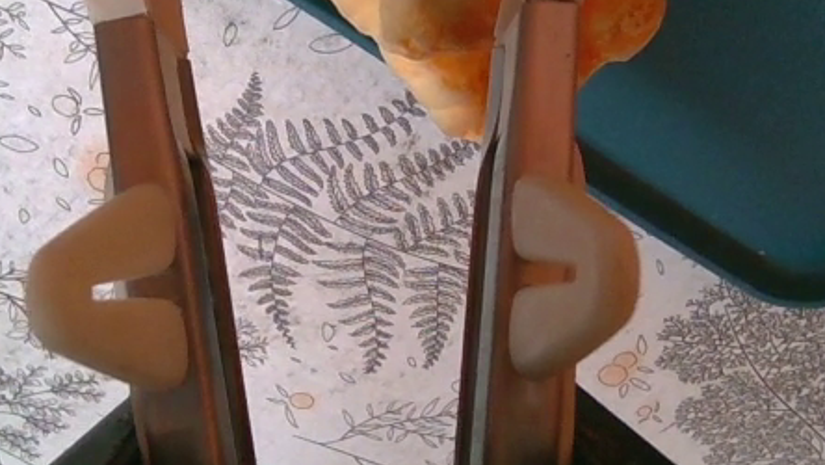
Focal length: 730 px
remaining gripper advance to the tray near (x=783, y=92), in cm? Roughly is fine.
11 cm.
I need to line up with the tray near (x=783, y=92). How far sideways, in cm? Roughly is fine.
Right 11 cm.
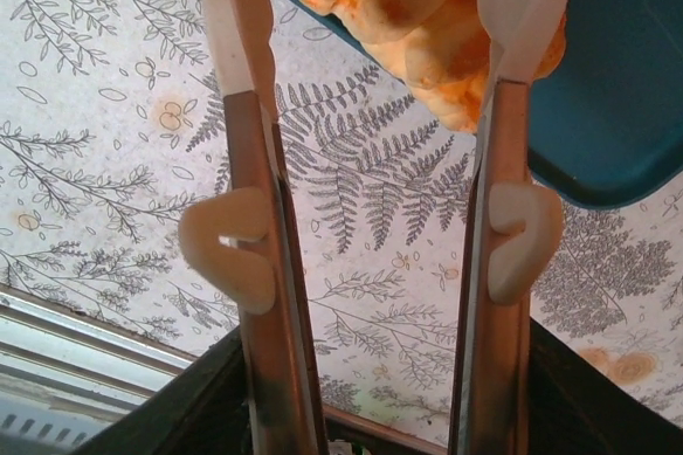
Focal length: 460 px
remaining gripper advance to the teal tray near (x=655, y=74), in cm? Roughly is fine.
13 cm.
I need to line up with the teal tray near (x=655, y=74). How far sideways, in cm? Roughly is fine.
Right 12 cm.
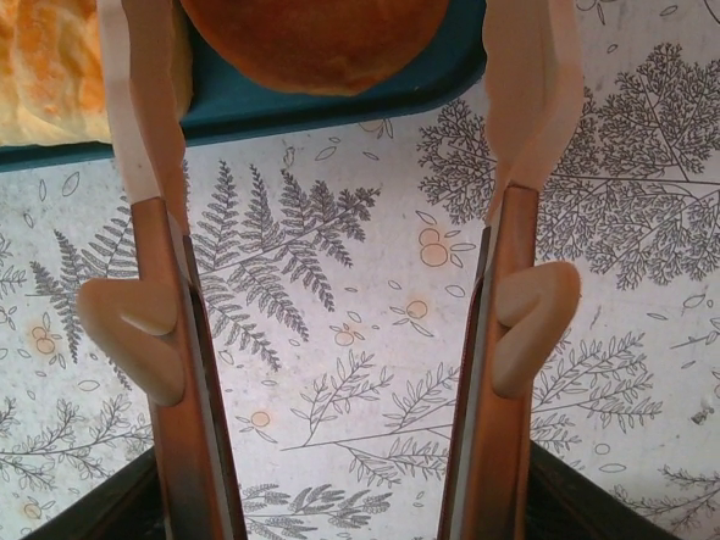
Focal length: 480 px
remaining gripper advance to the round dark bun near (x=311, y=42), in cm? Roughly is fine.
9 cm.
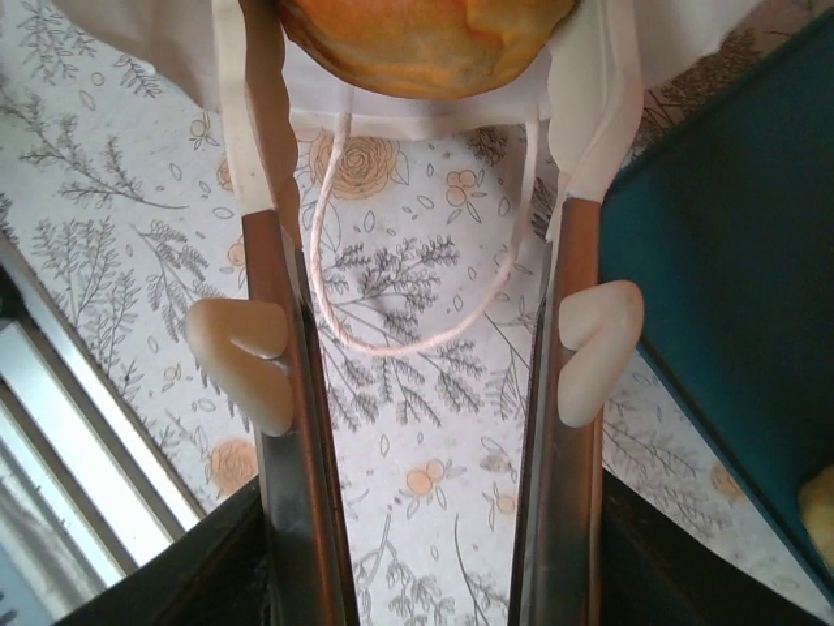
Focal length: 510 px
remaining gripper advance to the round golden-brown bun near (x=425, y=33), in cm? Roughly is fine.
4 cm.
